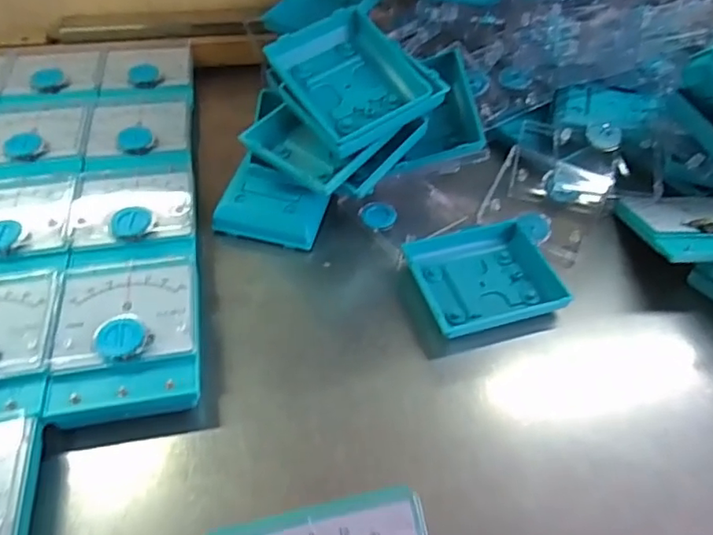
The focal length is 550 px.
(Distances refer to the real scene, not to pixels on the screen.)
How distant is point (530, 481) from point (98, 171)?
1.432 feet

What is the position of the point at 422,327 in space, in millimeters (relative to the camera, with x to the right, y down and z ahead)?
(54, 48, 448)

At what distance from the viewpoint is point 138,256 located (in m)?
0.440

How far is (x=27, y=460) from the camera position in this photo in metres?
0.332

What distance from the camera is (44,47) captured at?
621 millimetres

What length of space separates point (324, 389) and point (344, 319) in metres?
0.064

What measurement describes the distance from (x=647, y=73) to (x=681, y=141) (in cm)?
10.8

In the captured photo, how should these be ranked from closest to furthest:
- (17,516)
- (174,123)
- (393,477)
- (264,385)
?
(17,516), (393,477), (264,385), (174,123)

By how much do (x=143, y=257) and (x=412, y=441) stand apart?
25.1 cm

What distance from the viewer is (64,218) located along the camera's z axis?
445 millimetres

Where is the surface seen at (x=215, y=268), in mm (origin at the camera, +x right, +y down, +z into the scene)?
(-123, 1, 475)

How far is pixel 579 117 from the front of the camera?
0.568 meters

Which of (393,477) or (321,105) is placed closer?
(393,477)

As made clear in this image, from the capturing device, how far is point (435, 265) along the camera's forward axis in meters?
0.481

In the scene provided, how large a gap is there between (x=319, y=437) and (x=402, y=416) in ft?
0.196

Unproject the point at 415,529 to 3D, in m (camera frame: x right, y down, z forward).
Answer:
(0.026, 0.117, 0.251)

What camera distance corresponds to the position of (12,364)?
1.190 feet

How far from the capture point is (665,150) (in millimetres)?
525

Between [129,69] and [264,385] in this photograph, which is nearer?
[264,385]

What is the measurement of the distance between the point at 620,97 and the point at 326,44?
0.330 metres

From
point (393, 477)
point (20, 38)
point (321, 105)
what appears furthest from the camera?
point (20, 38)

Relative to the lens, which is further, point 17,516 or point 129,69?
point 129,69

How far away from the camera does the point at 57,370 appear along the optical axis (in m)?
0.368
